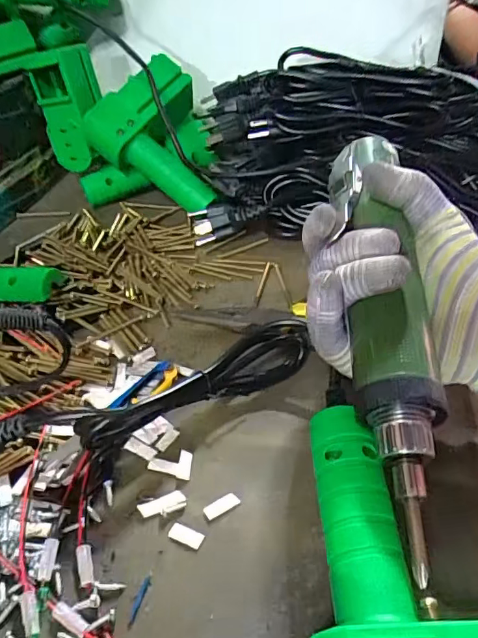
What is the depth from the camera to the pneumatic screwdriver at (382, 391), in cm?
25.0
